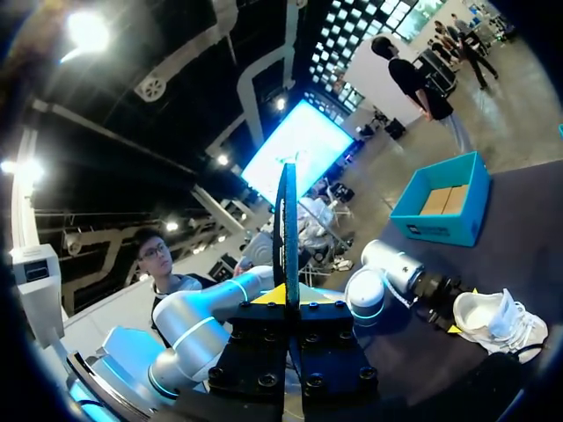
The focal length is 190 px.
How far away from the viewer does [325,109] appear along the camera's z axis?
20.451ft

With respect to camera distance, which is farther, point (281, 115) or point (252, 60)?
point (281, 115)

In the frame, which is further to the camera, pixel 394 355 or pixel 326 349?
pixel 394 355

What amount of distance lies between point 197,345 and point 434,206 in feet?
3.086

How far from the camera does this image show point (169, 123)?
359.3cm

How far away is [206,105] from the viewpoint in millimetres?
4074

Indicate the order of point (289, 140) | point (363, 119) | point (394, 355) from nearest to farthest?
point (394, 355)
point (289, 140)
point (363, 119)

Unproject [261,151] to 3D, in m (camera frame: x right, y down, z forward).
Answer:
(-0.319, -0.645, 1.756)

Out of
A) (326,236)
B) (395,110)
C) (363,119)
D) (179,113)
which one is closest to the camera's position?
(326,236)

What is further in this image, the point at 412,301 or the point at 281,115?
the point at 281,115

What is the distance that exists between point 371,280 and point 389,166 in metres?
4.352

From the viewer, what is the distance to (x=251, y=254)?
128.16 inches

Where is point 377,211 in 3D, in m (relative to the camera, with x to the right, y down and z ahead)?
(1.493, -0.085, 3.061)

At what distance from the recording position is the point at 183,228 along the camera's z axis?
6.057m

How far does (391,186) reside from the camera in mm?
3180

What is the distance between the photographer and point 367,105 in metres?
5.356

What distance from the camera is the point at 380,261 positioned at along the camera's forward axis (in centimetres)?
46.4

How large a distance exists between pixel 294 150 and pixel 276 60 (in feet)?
16.880

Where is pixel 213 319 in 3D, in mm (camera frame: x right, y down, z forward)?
(-167, 215, 316)

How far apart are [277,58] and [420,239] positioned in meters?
6.419

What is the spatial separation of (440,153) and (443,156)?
201 mm

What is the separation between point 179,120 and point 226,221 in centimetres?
365.2

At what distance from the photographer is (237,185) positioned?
6905 mm
